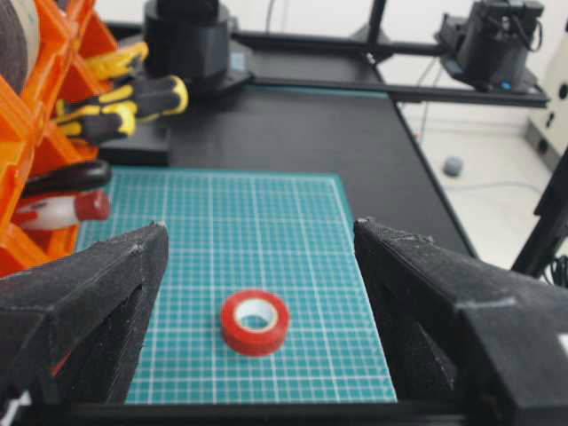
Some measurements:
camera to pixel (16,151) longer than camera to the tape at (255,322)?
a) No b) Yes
a) No
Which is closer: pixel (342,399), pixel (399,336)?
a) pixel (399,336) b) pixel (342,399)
a) pixel (399,336)
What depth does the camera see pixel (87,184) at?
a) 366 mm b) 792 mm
a) 366 mm
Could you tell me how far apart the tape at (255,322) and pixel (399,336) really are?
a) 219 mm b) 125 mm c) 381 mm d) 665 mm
c) 381 mm
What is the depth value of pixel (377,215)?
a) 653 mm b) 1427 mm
a) 653 mm
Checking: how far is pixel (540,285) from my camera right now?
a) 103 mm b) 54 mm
a) 103 mm
